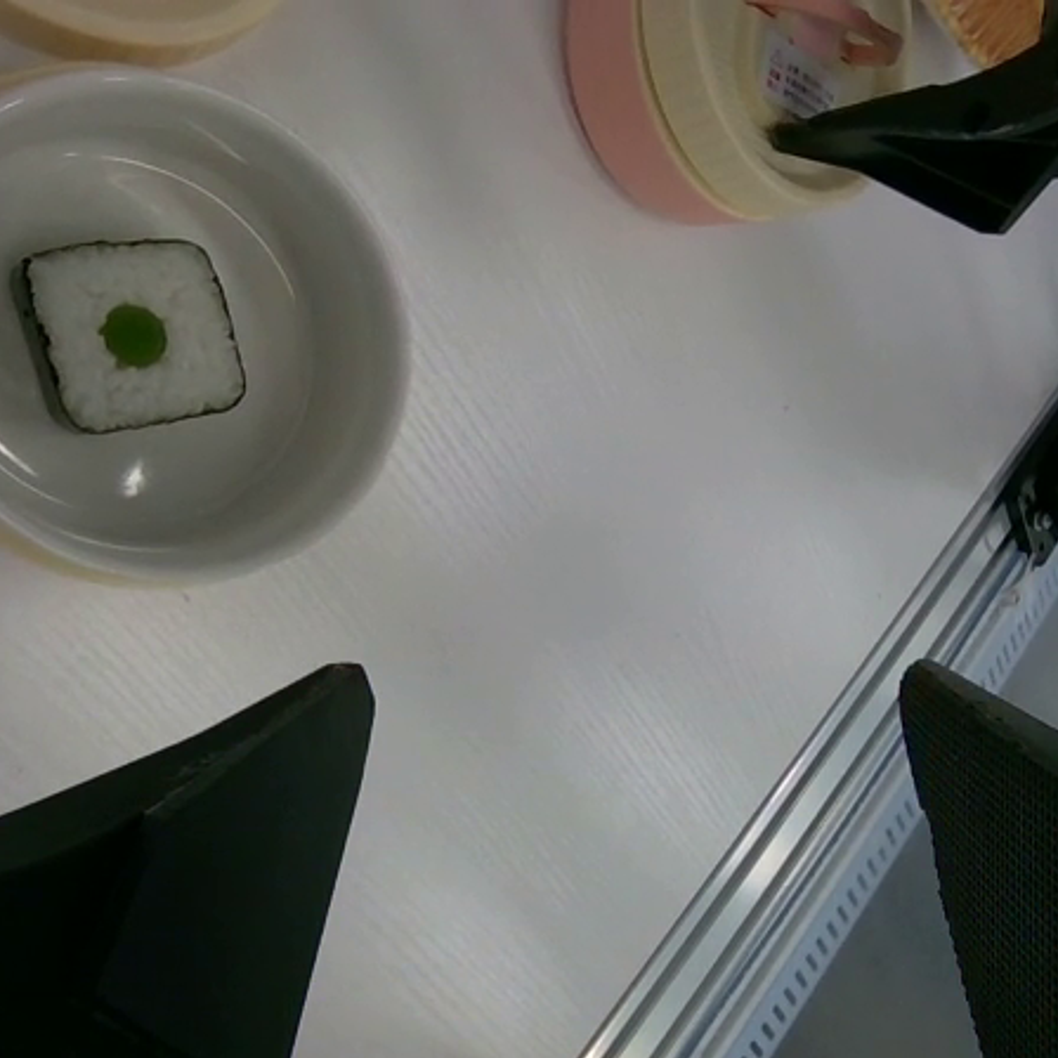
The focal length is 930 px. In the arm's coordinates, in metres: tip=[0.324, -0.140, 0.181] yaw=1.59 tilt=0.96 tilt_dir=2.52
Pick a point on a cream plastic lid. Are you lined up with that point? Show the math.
Cream plastic lid: at (119, 36)
Going straight down, the gripper lands at: (269, 569)
Error right in the image ≈ -0.035 m
Error up in the image ≈ 0.135 m
Image right, in the arm's axes = (cos(yaw), sin(yaw)) = (cos(1.59), sin(1.59)) = (-0.019, 1.000)
Image up, in the arm's axes = (-sin(yaw), cos(yaw)) = (-1.000, -0.019)
Move = error right × image right + error up × image up = -0.035 × (-0.019, 1.000) + 0.135 × (-1.000, -0.019) = (-0.134, -0.038) m
New position = tip + move = (0.324, -0.140) + (-0.134, -0.038) = (0.190, -0.178) m
Distance to move = √((-0.134)² + (-0.038)²) = 0.139 m
Lined up (within 0.02 m)? 0.139 ≥ 0.02, so no
